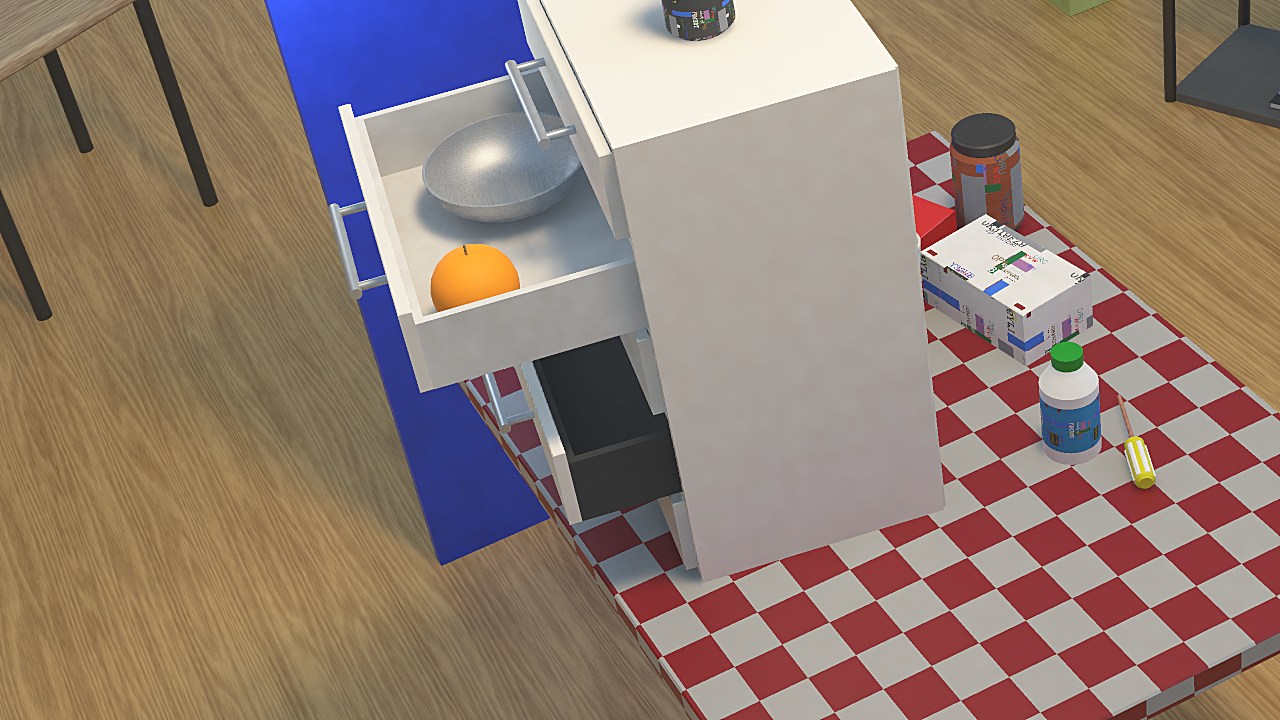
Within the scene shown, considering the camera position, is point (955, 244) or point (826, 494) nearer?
point (826, 494)

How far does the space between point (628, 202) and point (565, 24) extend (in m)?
0.226

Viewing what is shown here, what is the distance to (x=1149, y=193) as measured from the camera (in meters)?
3.492

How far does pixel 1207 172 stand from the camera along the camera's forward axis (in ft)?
11.518

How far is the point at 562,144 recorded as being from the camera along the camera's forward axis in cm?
209.3

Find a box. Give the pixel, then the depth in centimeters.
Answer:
[1007, 289], 221.9 centimeters

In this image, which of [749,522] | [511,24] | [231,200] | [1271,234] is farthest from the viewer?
[231,200]

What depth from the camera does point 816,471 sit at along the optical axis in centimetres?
201.1

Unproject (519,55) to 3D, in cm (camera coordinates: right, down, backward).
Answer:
(-15.0, -37.8, -270.5)

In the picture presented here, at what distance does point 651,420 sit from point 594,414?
59mm

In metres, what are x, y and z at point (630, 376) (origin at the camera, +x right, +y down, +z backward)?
(-0.009, 0.016, -2.145)

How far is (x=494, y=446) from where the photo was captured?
301.1 centimetres

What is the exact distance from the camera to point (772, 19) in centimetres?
187.6

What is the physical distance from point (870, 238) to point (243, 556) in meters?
1.561

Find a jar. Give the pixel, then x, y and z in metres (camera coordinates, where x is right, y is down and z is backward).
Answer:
(987, 170), at (0.373, -0.203, -2.339)

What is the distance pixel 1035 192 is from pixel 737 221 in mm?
1815

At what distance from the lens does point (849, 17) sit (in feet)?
6.092

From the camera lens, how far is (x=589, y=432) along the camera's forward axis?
82.21 inches

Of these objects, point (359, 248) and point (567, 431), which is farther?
point (359, 248)
